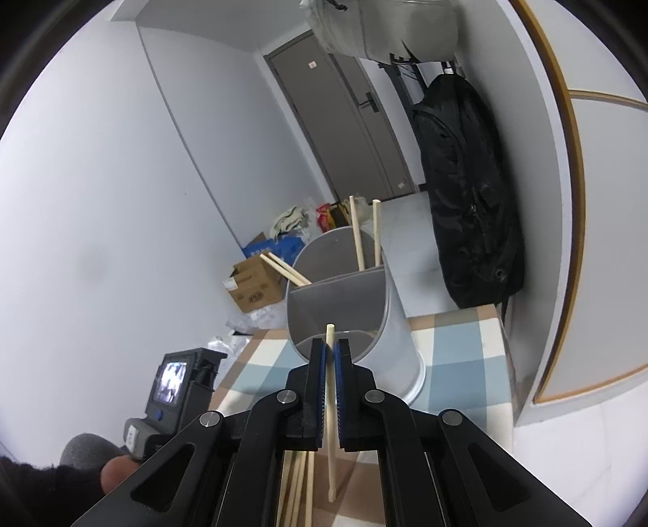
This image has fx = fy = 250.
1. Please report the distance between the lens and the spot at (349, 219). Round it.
2.03 m
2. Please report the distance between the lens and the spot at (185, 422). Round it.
0.15 m
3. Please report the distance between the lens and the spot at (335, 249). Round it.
0.26 m
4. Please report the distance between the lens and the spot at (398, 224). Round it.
1.77 m
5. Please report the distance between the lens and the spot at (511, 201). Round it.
0.32 m
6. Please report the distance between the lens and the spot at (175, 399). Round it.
0.17 m
